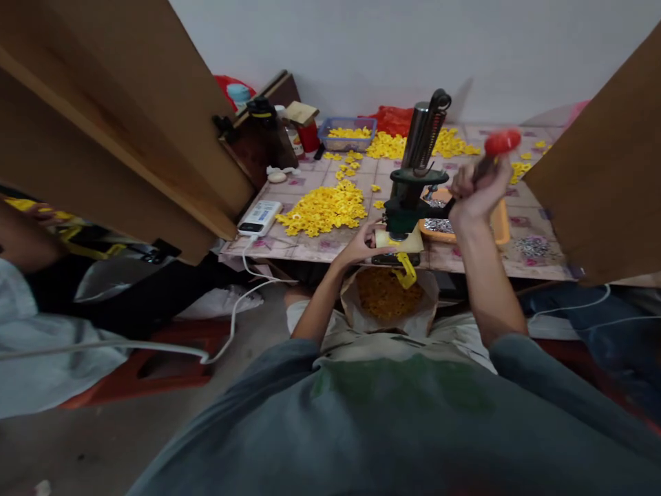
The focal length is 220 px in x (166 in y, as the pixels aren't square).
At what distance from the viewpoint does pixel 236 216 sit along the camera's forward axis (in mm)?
676

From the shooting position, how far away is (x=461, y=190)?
0.287m

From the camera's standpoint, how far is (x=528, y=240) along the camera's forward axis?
0.495 m

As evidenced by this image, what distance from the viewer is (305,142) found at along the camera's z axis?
31.71 inches

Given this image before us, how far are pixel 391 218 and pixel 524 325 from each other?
1.023 feet

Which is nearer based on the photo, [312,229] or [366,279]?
[312,229]

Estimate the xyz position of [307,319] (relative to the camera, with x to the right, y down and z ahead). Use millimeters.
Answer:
(-45, 189, 442)

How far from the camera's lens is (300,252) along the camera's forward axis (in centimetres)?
56.9

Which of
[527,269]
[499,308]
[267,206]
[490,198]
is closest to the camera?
[490,198]

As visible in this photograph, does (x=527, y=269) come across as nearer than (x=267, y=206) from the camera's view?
Yes

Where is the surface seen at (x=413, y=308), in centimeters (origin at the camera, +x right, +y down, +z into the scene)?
(35.2, 34.2, 88.1)

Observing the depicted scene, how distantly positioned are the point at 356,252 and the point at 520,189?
0.623 m

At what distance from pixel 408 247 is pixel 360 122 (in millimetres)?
819

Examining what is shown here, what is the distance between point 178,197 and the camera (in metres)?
0.470

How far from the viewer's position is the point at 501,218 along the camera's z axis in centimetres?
46.7

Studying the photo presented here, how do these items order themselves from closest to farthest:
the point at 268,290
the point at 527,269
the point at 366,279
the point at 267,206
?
1. the point at 527,269
2. the point at 267,206
3. the point at 366,279
4. the point at 268,290

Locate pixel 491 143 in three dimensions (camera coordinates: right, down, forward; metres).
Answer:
(0.172, -0.149, 0.205)

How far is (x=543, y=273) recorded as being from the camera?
1.472ft

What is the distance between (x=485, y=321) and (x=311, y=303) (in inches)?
12.53

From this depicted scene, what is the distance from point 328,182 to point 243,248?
15.29 inches

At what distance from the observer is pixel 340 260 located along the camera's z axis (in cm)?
47.6

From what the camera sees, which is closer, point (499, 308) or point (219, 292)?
point (499, 308)

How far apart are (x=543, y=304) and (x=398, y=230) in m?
0.693
